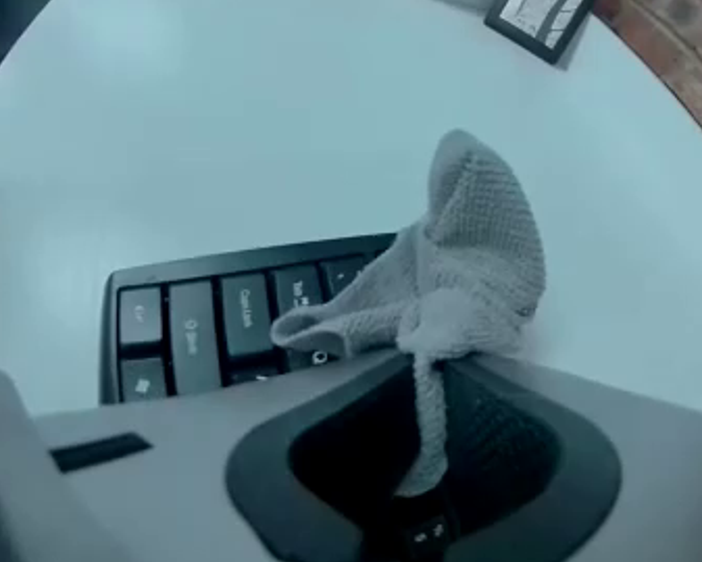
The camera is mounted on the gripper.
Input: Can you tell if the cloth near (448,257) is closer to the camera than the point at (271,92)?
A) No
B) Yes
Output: B
